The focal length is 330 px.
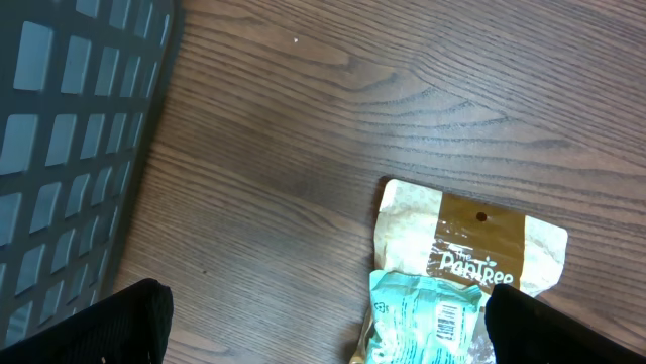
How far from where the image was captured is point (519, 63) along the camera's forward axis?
9.77 inches

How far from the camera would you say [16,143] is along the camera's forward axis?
5.13 inches

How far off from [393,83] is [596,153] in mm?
169

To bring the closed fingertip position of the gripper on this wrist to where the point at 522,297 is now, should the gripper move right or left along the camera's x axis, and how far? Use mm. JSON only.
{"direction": "right", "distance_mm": 51}

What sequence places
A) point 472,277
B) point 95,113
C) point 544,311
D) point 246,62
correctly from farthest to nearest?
point 246,62 > point 472,277 > point 95,113 > point 544,311

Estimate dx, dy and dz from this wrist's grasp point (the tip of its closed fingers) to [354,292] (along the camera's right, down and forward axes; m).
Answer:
(0.028, 0.063, 0.194)

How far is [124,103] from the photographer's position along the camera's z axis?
19.8 cm

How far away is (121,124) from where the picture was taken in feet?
0.669

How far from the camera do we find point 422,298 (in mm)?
239

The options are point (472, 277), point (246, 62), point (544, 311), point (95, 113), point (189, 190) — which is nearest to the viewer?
point (544, 311)

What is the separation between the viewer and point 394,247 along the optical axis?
250 mm

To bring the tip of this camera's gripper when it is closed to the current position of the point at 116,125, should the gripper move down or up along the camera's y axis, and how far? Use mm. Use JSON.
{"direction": "up", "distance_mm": 68}

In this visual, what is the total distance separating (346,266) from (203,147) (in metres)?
0.159

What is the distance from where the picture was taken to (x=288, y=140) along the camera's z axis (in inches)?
10.62

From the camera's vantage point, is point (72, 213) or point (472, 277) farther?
point (472, 277)

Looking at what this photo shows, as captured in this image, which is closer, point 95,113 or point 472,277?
point 95,113

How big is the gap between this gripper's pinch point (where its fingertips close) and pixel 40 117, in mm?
140

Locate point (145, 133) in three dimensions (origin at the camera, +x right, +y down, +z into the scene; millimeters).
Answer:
(-140, -38, 256)

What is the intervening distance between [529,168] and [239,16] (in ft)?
0.852

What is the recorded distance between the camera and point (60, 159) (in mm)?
159

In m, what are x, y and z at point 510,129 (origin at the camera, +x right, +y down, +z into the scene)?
(0.146, -0.042, 0.257)

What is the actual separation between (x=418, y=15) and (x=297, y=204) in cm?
17.6

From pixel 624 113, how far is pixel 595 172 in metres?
0.048

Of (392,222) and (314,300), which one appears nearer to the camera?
(392,222)

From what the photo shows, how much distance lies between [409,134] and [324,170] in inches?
2.91

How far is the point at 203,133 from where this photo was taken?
0.273 meters

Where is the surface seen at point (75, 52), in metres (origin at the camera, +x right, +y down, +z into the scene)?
(-0.110, -0.058, 0.143)
